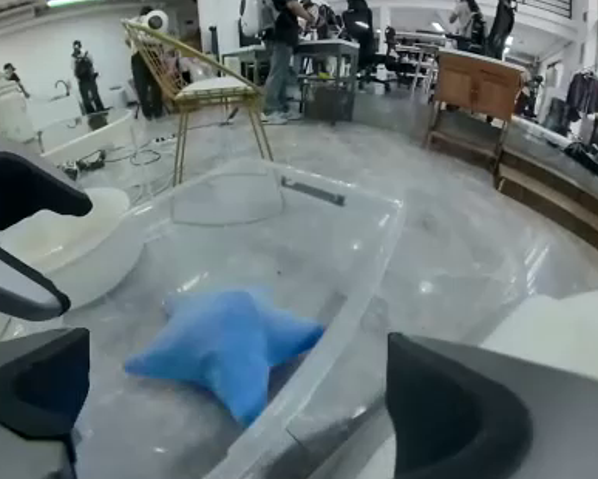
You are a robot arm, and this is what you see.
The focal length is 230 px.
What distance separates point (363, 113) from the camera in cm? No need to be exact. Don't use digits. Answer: two hundred twenty centimetres
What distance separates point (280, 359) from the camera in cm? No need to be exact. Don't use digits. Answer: thirty-nine centimetres
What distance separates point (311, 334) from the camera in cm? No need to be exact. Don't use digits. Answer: forty-two centimetres
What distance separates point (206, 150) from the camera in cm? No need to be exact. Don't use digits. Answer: one hundred forty-eight centimetres
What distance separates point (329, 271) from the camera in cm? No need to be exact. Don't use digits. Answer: sixty-four centimetres
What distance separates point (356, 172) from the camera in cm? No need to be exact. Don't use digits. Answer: one hundred twenty-nine centimetres
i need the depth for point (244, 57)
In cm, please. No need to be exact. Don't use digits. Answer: two hundred twenty-four centimetres
